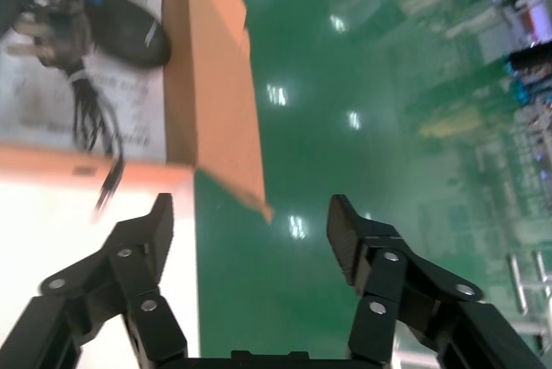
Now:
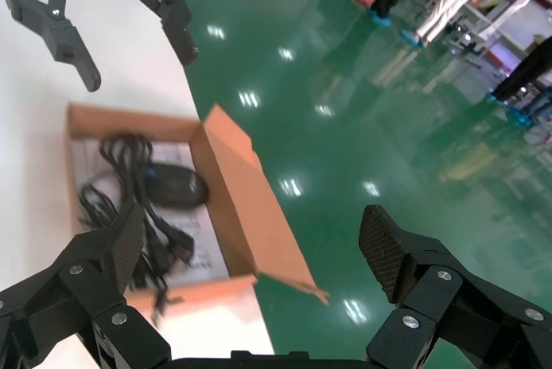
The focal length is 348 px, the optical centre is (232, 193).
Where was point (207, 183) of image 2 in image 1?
[171, 42]
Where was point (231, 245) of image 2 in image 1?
[178, 127]
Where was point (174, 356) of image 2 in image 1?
[75, 233]
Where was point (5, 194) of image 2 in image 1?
out of view
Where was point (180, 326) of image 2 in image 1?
[90, 202]
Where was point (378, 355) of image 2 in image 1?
on the gripper
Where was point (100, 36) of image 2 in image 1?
out of view
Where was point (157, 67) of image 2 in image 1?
out of view
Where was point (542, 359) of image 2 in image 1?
on the gripper
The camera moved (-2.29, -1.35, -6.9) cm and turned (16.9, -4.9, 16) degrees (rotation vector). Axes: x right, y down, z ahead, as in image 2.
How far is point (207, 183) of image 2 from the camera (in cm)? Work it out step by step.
Same point in image 1: (171, 42)
Lens distortion: small
With the camera's turn undone = (171, 42) rotated by (-16.9, 4.9, -16) degrees = (182, 169)
Shift in x = 182 - 207 = -25 px
Pixels from centre = 182 - 232 = -50 px
Depth = (focal length * move right - pixels from centre * move ahead) / shift = (348 * (-2.29) - (-50) * (-6.9)) / (-25) = (-796.92 - 345) / (-25) = -1141.92 / (-25) = 45.7 cm
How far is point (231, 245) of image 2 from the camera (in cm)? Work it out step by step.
Same point in image 1: (178, 127)
Lens distortion: small
With the camera's turn undone = (178, 127) rotated by (-16.9, 4.9, -16) degrees = (207, 242)
Shift in x = 207 - 231 = -24 px
Pixels from centre = 207 - 232 = -25 px
Depth = (focal length * move right - pixels from centre * move ahead) / shift = (348 * (-2.29) - (-25) * (-6.9)) / (-24) = (-796.92 - 172.5) / (-24) = -969.42 / (-24) = 40.4 cm
